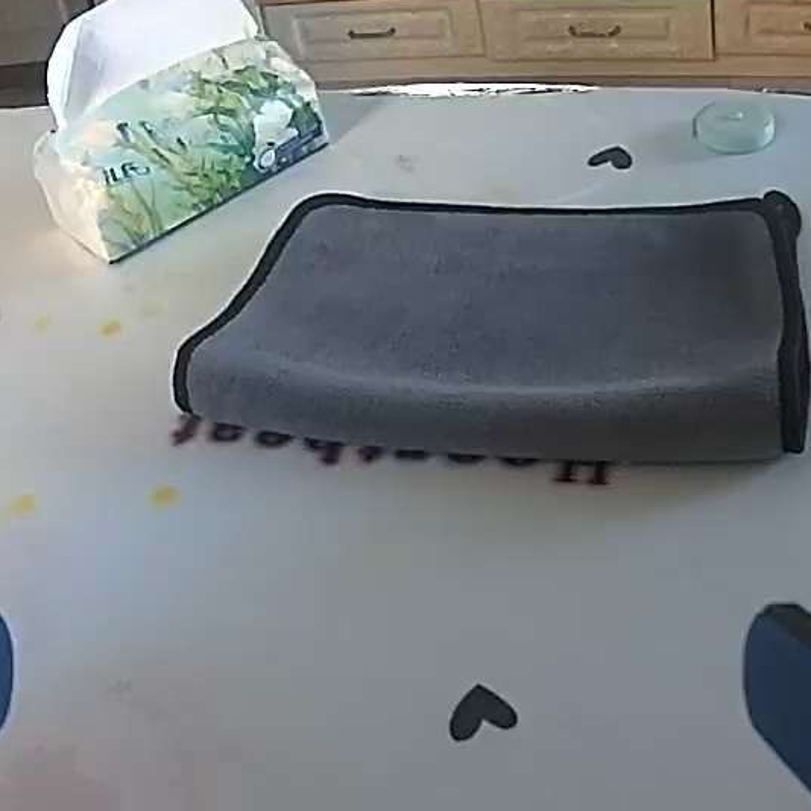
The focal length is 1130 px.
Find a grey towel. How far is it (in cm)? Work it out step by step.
Location: (603, 331)
Edges: (202, 329), (805, 327)
Apparent size = √((805 − 202)² + (329 − 327)²) = 603 px
Real size ≈ 29.7 cm
Distance from the camera = focal length × real size / apparent size = 1130 × 29.7 / 603 = 55.7 cm
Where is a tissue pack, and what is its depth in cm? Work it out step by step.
Location: (224, 119)
Edges: (51, 211), (302, 74)
Apparent size = √((302 − 51)² + (211 − 74)²) = 286 px
Real size ≈ 18.3 cm
Distance from the camera = focal length × real size / apparent size = 1130 × 18.3 / 286 = 72.3 cm
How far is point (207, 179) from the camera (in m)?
0.70
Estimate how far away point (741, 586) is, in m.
0.42
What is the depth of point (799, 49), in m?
2.11
